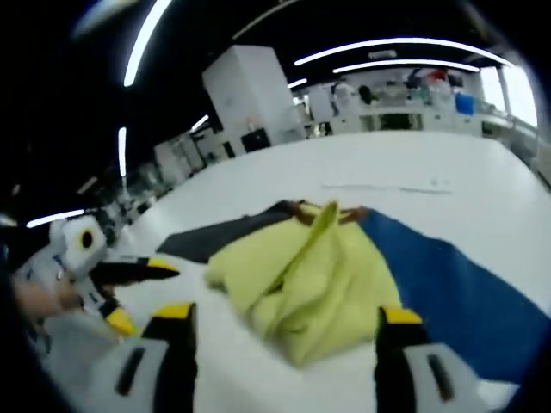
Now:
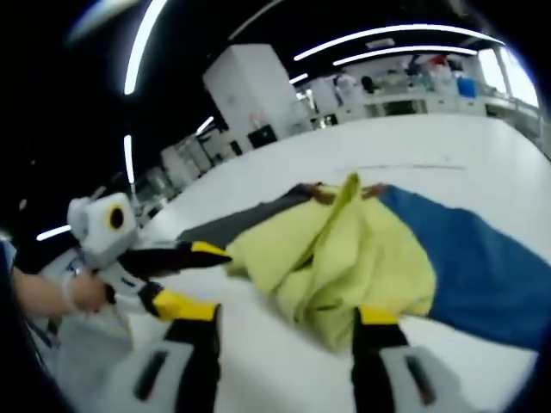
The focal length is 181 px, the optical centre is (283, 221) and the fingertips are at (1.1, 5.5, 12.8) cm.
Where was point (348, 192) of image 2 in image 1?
[325, 219]
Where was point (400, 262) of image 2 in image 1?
[371, 292]
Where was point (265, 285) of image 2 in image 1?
[240, 304]
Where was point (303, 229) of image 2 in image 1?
[281, 250]
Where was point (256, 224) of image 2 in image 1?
[239, 237]
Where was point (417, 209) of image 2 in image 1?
[395, 237]
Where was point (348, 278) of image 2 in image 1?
[319, 304]
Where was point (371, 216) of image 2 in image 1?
[347, 242]
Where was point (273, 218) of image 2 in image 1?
[255, 234]
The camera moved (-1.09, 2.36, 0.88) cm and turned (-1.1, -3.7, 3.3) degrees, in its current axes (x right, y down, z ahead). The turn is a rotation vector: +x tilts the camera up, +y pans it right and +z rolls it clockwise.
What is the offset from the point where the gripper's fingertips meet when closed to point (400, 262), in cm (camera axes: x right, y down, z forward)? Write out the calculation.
Match in image 1: (371, 292)
Lens distortion: too large to triangulate
Estimated depth ≈ 14.7 cm
Right of the camera ≈ 11.5 cm
Down from the camera ≈ 4.0 cm
From the fingertips = (right, down, depth) - fingertips = (11.5, 4.0, 14.7) - (1.1, 5.5, 12.8) = (10.4, -1.5, 1.9) cm
Between the fingers? no
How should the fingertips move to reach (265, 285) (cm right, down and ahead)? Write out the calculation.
Match in image 1: (240, 304)
Lens distortion: too large to triangulate
Estimated depth ≈ 16.1 cm
Right of the camera ≈ -1.7 cm
Down from the camera ≈ 5.9 cm
From the fingertips = (right, down, depth) - fingertips = (-1.7, 5.9, 16.1) - (1.1, 5.5, 12.8) = (-2.8, 0.4, 3.3) cm
Between the fingers? no
